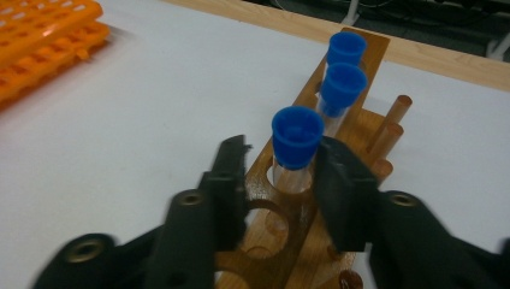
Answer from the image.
* **distance the blue cap at x=298, y=124 to the orange rack at x=52, y=31:** 31.5 cm
* **the orange rack at x=52, y=31/the blue cap at x=298, y=124 farther from lens:** The orange rack
* **the blue cap at x=298, y=124 width, estimated:** 1.4 cm
